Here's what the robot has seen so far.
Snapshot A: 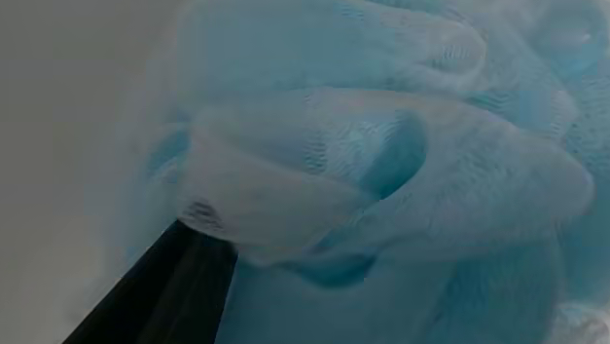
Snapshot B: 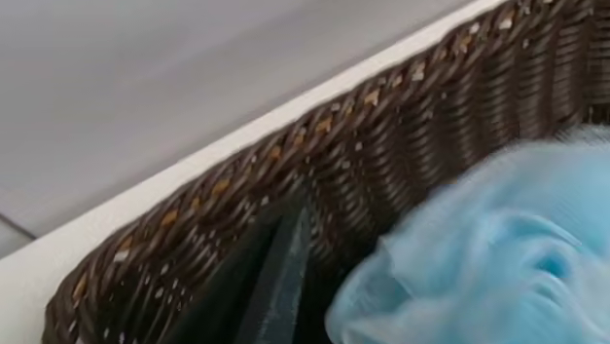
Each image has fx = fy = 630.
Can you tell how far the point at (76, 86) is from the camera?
approximately 11.6 inches

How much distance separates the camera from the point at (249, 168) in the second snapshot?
approximately 10.4 inches

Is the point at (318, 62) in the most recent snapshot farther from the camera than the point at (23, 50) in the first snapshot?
yes

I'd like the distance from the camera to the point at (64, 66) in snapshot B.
approximately 11.1 inches

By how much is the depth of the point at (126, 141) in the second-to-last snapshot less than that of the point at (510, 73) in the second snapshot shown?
1.6 inches

